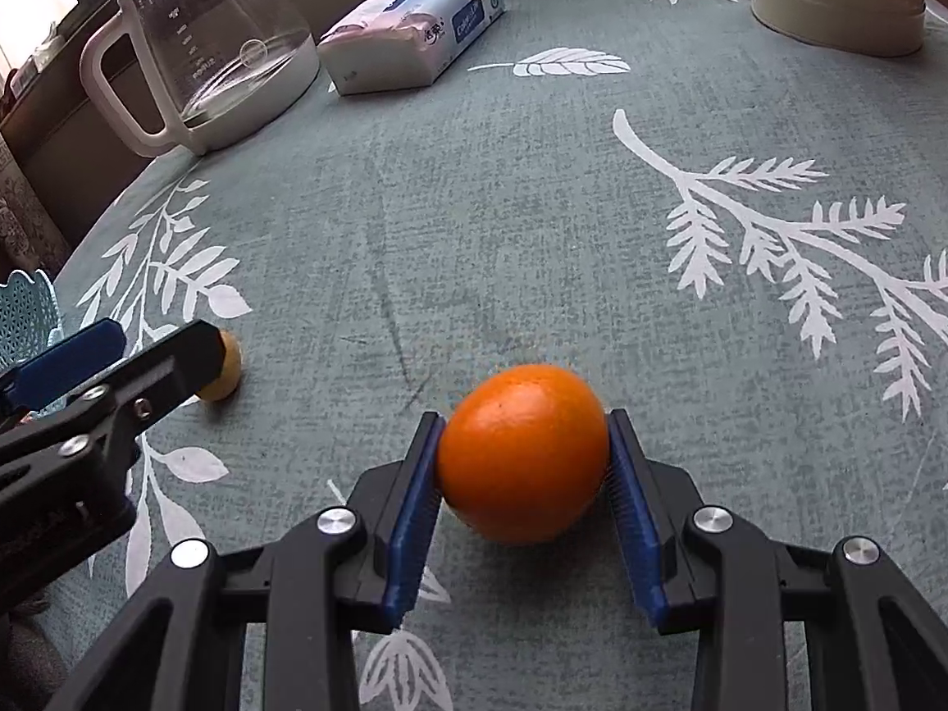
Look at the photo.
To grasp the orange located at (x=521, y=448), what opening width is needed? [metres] Best guess: 0.039 m.
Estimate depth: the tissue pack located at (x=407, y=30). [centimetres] 28.1 cm.
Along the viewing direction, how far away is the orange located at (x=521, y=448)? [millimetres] 97 mm or so.
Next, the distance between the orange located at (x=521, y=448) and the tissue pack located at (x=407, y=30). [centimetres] Somewhere around 27.9 cm.
